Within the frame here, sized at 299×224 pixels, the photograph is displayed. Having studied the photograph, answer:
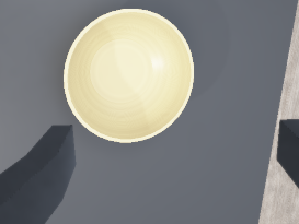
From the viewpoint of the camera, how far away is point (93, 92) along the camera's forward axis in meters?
0.30

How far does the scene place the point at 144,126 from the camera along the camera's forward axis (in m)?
0.31

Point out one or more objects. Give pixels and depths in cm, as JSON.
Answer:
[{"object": "bowl", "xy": [128, 75], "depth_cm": 31.4}]

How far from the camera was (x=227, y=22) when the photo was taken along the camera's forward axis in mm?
341

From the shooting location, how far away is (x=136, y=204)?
360mm

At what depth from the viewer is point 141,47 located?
0.31 meters

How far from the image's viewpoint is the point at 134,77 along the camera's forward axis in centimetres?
31.7
